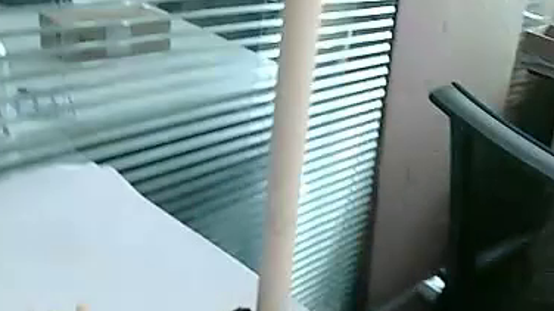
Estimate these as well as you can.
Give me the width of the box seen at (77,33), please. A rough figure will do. 6 cm
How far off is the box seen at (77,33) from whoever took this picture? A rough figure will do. 74 cm
